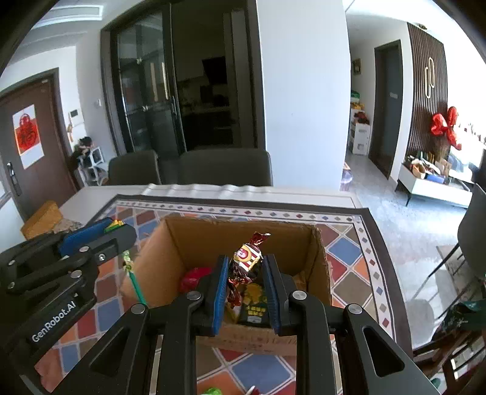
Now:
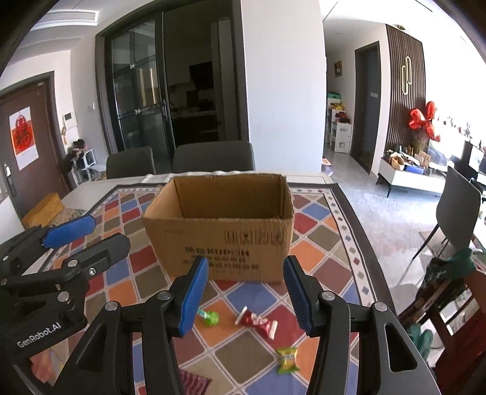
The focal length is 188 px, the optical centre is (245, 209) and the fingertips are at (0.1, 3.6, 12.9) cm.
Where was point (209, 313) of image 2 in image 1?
[211, 391]
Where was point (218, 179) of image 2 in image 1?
[226, 225]
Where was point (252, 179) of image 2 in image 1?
[274, 229]
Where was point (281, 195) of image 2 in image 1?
[312, 253]
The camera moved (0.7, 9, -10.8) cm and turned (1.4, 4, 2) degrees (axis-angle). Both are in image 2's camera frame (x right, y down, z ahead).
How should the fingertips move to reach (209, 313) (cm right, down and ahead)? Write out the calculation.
Same point in image 1: (211, 391)
Lens distortion: too large to triangulate
Estimated depth ≈ 25.8 cm
Right of the camera ≈ -5.7 cm
Down from the camera ≈ 16.4 cm
From the fingertips = (right, down, depth) − fingertips = (-5.7, 16.4, 25.8) − (0.1, 3.6, 12.9) = (-5.8, 12.8, 12.9) cm
Would closing now pinch that exact spot? no
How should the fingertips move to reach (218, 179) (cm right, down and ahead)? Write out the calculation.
Same point in image 1: (226, 225)
Lens distortion: small
Corrected for the turn = (226, 225) rotated by (-1.4, -4, -2) degrees = (213, 231)
Shift in y = 231 − 179 = 52 px
Pixels from centre = 231 − 209 = 22 px
Depth = (focal length × move down − pixels from centre × move ahead) ÷ shift = (188 × 9 − 22 × (-10.8)) ÷ 52 = (1692 − (-237.6)) ÷ 52 = 1929.6 ÷ 52 = 37.1 cm
Right of the camera = (x − centre x) × depth ÷ focal length = (218 − 245) × 37.1 ÷ 188 = -5.3 cm
Down from the camera = (y − centre y) × depth ÷ focal length = (179 − 209) × 37.1 ÷ 188 = -5.9 cm
From the fingertips = (right, down, depth) − fingertips = (-5.3, -5.9, 37.1) − (0.1, 3.6, 12.9) = (-5.4, -9.5, 24.2) cm
Would closing now pinch that exact spot? no
